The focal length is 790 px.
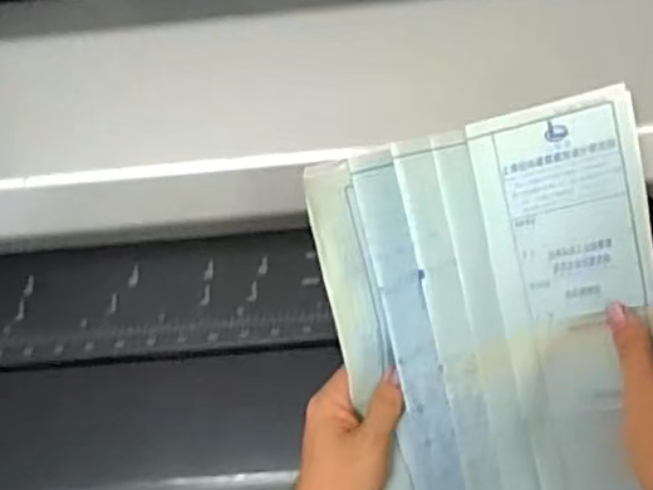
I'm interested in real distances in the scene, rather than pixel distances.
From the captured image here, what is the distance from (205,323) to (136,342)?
0.203 ft

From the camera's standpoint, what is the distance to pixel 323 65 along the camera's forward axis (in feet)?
2.26

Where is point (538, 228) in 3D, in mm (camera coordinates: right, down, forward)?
(137, -9, 510)

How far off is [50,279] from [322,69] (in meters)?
0.28

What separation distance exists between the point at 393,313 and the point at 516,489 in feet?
0.51

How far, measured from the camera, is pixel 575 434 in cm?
52.1

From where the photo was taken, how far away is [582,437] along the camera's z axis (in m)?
0.52

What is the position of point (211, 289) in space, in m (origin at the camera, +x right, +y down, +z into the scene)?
(-0.091, 0.038, 0.636)

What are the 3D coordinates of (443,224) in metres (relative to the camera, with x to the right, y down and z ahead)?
(0.076, -0.011, 0.508)

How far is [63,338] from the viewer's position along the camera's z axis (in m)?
0.65

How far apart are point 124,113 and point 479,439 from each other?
1.281 feet

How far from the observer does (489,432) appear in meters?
0.52

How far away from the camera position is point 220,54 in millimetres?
687

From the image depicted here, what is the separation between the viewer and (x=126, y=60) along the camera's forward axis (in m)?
0.67

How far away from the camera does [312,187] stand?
0.48m

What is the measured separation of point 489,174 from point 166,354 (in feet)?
0.97

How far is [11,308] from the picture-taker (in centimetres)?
65.2

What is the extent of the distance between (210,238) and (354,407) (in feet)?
0.70
